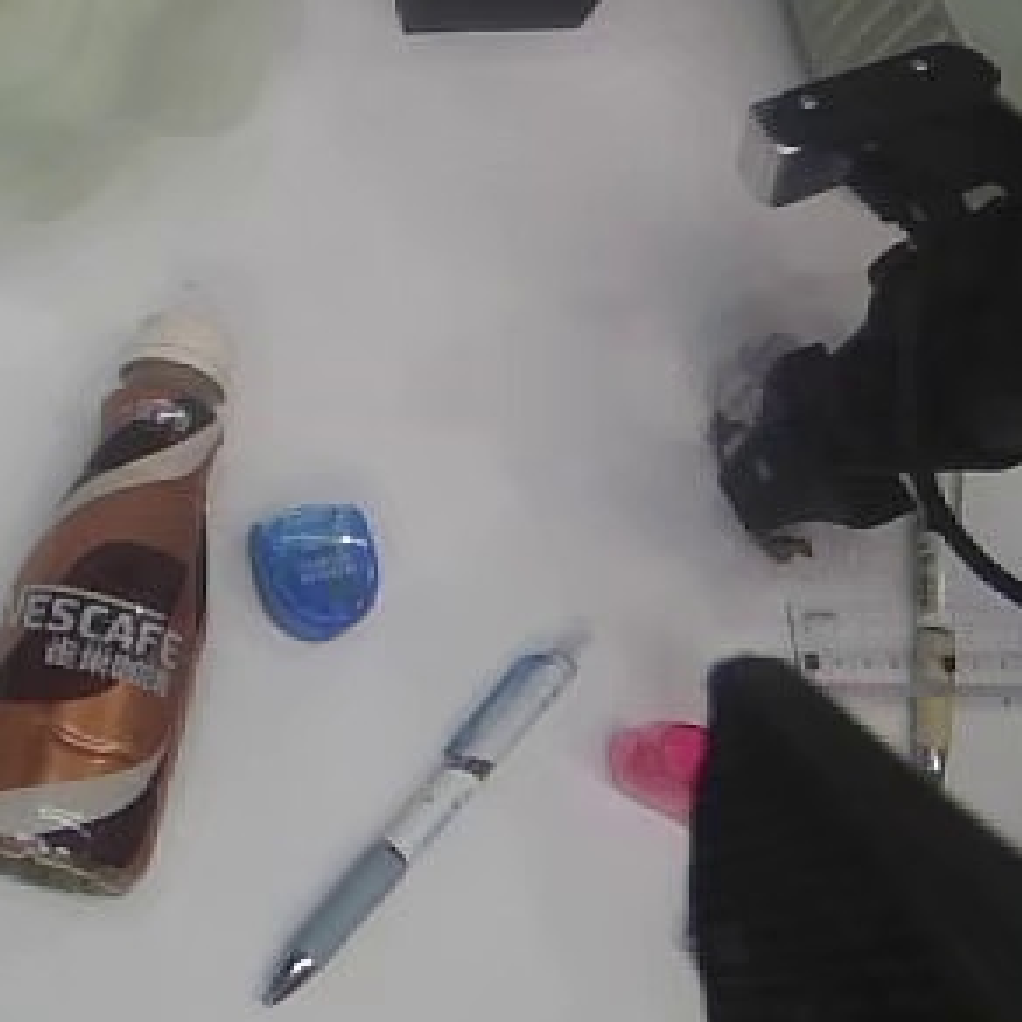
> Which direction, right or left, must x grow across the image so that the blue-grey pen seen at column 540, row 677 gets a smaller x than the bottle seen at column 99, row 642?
Left.
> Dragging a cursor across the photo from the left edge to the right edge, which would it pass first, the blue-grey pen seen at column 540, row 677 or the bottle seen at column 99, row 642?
The bottle.
